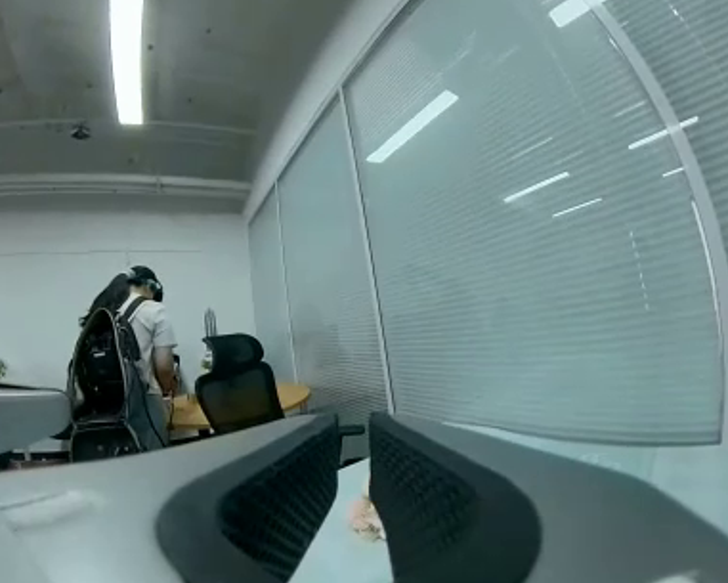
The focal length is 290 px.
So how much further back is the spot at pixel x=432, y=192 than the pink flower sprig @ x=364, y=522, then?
52 centimetres.
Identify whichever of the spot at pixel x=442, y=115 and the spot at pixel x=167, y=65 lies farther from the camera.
The spot at pixel x=167, y=65.
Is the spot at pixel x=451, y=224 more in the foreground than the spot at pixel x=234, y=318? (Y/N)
Y.
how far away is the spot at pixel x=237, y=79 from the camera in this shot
239 centimetres.
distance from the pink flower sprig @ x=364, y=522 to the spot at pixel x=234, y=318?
301 centimetres.
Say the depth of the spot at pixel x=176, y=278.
289 centimetres.
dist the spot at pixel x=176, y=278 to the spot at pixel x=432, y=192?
303 centimetres.
